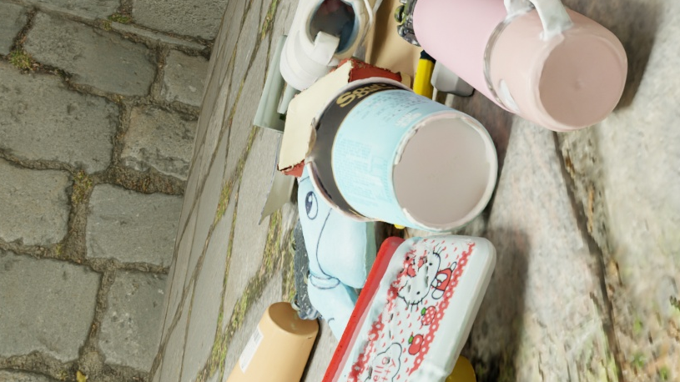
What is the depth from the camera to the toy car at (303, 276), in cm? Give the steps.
Edges: (295, 222), (315, 319)
Physical size across the view ≈ 10.6 cm
Apparent size = √((315 - 295)² + (319 - 222)²) = 99 px
Focal length ≈ 770 px
Depth = focal length · physical size / apparent size = 770 · 10.6 / 99 = 82.4 cm
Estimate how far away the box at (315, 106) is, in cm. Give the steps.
Edges: (277, 170), (397, 73)
Physical size across the view ≈ 14.7 cm
Apparent size = √((397 - 277)² + (170 - 73)²) = 154 px
Depth = focal length · physical size / apparent size = 770 · 14.7 / 154 = 73.5 cm
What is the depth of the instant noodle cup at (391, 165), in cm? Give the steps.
Edges: (307, 160), (497, 160)
Physical size across the view ≈ 13.2 cm
Apparent size = 497 - 307 = 190 px
Depth = focal length · physical size / apparent size = 770 · 13.2 / 190 = 53.5 cm
